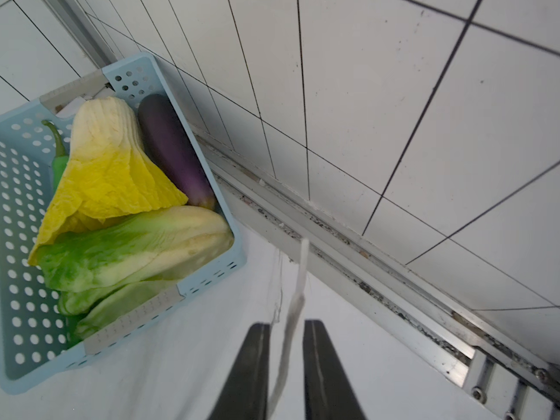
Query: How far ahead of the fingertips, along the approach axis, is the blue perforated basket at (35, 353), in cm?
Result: 10 cm.
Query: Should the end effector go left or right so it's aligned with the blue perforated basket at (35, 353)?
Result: Left.
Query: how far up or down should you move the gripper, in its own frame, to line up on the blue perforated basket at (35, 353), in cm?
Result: 16 cm down.
